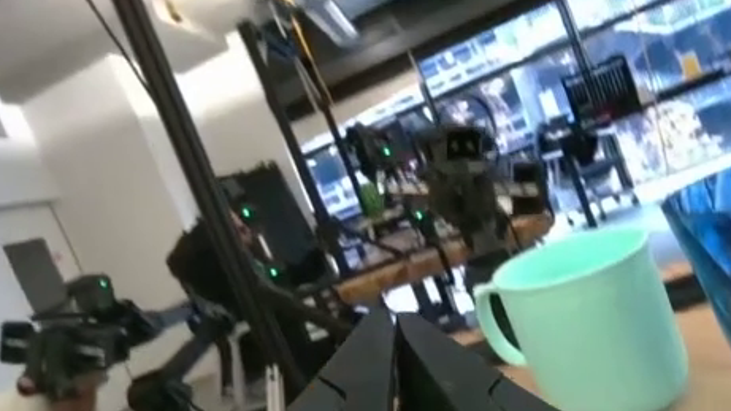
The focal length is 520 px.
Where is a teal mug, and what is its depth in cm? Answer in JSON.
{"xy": [582, 294], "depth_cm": 24.7}
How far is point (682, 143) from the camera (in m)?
4.241
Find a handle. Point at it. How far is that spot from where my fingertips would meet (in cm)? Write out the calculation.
Where the fingertips would meet: at (406, 333), depth ≈ 10.9 cm
Handle: at (493, 335), depth ≈ 34.7 cm
Ahead = object depth − fingertip depth = 34.7 − 10.9 = 23.8 cm
Right of the fingertips ≈ 8.2 cm
Down from the fingertips ≈ 4.2 cm
Straight-line distance = √(ahead² + right² + down²) = √(23.8² + 8.2² + 4.2²) = 25.5 cm
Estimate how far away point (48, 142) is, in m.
4.401
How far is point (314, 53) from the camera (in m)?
4.599
